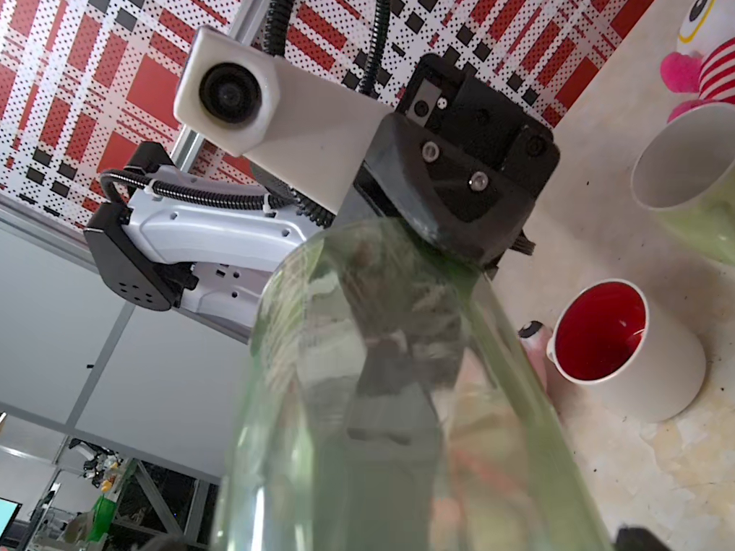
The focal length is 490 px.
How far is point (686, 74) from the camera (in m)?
0.435
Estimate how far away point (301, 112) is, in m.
0.195
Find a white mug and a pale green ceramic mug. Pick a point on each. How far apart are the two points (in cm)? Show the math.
White mug: at (603, 337), depth: about 41.1 cm
Pale green ceramic mug: at (728, 229), depth: about 32.8 cm
Gap in the image plane: about 8.9 cm
Depth gap = 41.1 - 32.8 = 8.3 cm
Straight-line distance = sqrt(gap in the image plane^2 + depth gap^2) = sqrt(8.9^2 + 8.3^2) = 12.2 cm
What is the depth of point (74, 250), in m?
0.771
